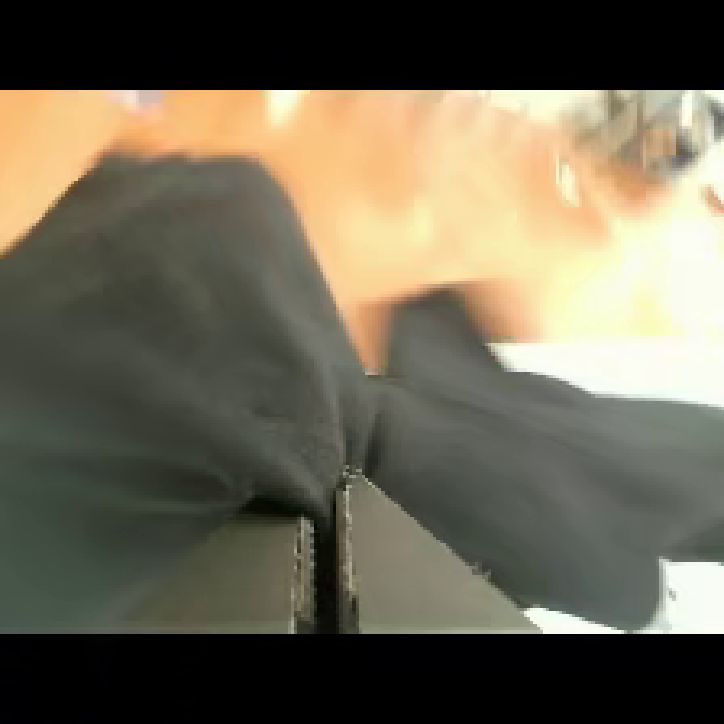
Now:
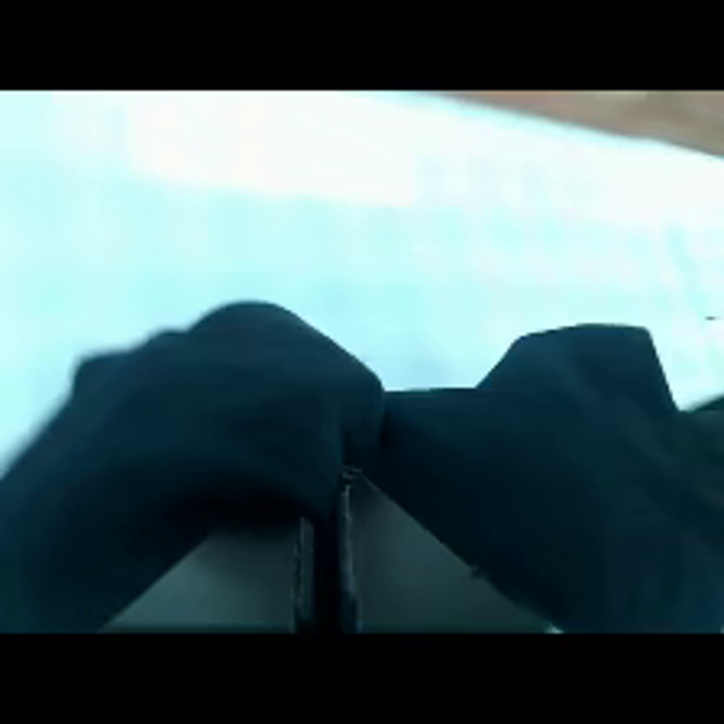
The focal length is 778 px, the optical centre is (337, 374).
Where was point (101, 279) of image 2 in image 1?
out of view
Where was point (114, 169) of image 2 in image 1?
out of view
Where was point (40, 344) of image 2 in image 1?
out of view
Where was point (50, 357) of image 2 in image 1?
out of view
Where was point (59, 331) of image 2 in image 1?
out of view
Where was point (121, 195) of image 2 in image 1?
out of view
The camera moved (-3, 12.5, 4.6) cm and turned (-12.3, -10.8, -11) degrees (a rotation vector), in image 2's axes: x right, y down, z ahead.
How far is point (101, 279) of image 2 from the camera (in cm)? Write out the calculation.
Same point in image 1: out of view, so can't triangulate
Depth: about 52.8 cm
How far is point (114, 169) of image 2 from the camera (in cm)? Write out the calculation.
Same point in image 1: out of view, so can't triangulate
Depth: about 56.9 cm
